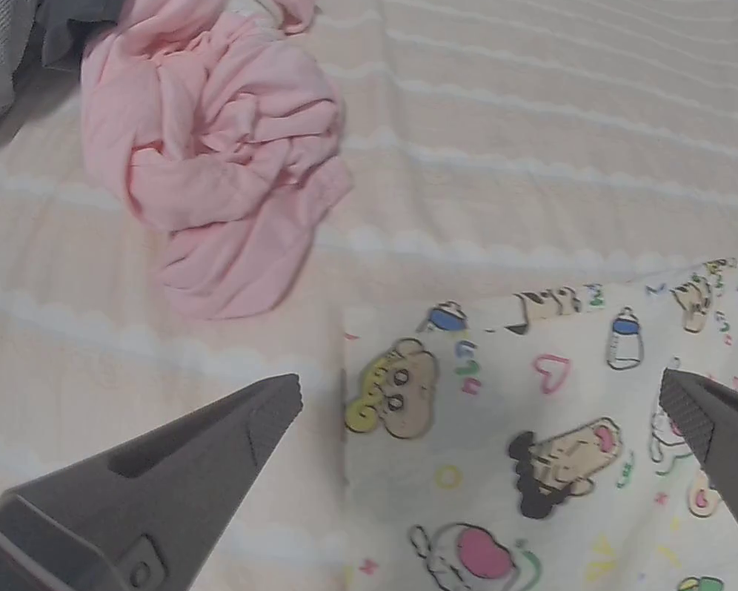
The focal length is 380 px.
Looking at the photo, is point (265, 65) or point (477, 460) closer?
point (477, 460)

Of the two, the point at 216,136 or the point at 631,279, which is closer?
the point at 216,136

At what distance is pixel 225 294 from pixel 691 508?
26.9 cm

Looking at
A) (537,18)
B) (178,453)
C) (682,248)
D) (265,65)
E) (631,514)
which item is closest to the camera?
(178,453)

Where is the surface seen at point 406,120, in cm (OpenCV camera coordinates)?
(2.4, -12.8, 26.4)

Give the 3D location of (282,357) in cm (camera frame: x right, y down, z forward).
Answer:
(-4.3, 3.1, 20.0)

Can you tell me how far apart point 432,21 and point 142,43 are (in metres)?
0.279

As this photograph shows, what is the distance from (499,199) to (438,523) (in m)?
0.193

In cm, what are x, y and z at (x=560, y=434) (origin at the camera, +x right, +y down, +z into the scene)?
(9.4, 7.7, 18.4)

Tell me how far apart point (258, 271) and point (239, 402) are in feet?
0.376

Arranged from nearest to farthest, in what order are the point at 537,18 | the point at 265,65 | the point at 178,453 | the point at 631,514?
the point at 178,453, the point at 631,514, the point at 265,65, the point at 537,18

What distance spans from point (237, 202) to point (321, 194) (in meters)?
0.052

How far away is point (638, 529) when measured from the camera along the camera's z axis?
0.516 feet

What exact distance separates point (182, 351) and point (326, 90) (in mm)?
168

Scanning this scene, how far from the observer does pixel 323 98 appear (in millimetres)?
218

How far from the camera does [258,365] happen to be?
198 millimetres

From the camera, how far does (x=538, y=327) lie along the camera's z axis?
0.677 feet

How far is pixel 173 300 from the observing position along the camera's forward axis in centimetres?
20.5

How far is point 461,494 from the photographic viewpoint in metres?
0.176

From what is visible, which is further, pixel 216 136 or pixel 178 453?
pixel 216 136

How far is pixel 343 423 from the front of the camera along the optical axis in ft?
0.620

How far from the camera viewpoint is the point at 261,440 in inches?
3.78

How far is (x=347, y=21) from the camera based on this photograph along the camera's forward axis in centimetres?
31.1
